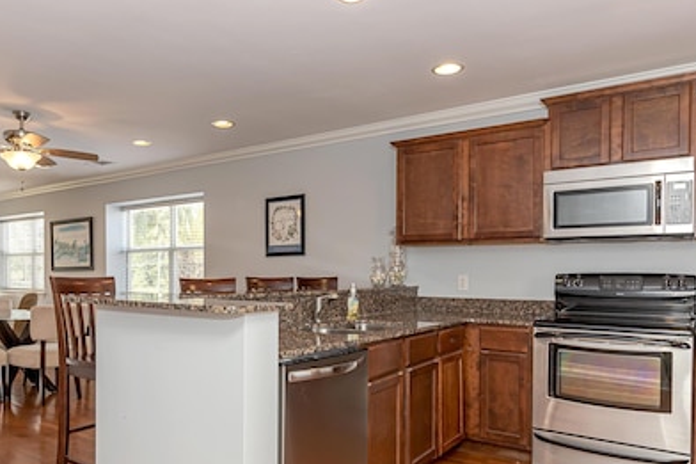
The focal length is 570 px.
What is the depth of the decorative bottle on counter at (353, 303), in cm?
329.9
